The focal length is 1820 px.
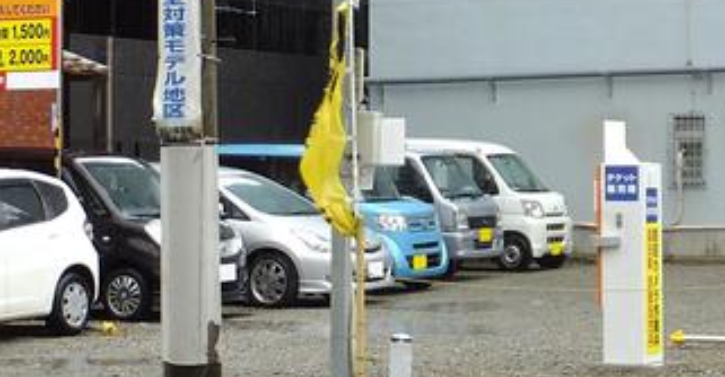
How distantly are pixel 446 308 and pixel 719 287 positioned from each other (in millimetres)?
5145

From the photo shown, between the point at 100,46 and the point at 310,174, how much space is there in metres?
20.1

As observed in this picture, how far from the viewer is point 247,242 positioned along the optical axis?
68.4ft

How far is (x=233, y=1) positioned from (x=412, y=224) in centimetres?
1549

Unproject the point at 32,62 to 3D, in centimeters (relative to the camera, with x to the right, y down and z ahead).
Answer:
(-376, -144, 2066)

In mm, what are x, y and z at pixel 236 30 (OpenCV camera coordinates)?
(-2652, -3312, 38064)

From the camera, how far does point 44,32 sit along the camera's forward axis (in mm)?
20558

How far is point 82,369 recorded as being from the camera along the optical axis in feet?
50.1

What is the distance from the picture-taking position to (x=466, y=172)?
27.0m

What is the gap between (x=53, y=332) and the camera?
17858mm

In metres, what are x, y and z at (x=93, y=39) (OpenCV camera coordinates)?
(-4.72, -2.61, 31.82)

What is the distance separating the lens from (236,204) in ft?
69.2

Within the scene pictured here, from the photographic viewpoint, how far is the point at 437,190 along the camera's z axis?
26.1 m

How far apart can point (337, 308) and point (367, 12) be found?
23.8m

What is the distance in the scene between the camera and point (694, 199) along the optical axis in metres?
30.5

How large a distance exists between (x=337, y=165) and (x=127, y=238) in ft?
23.3

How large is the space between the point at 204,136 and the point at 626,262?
5101 mm

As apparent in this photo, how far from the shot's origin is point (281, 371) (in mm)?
14830
